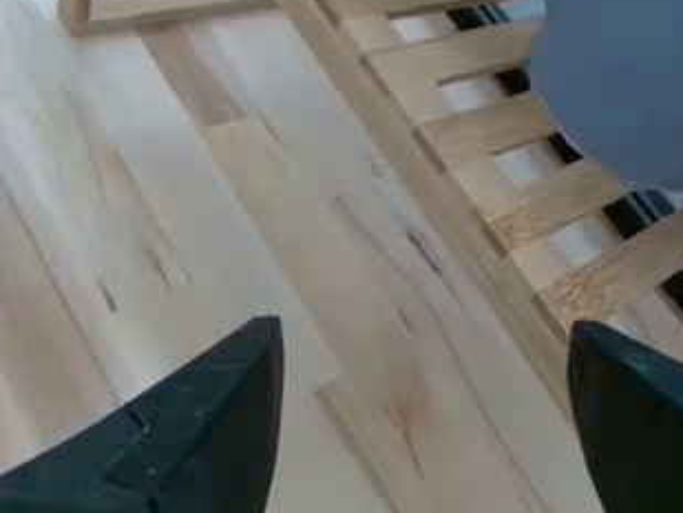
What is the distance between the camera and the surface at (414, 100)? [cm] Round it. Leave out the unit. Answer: 20
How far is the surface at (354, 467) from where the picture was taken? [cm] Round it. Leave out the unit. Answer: 33
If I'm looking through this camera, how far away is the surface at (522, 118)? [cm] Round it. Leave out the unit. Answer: 22
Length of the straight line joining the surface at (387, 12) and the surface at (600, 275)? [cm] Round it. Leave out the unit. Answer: 10
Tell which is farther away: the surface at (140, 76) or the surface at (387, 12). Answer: surface at (140, 76)
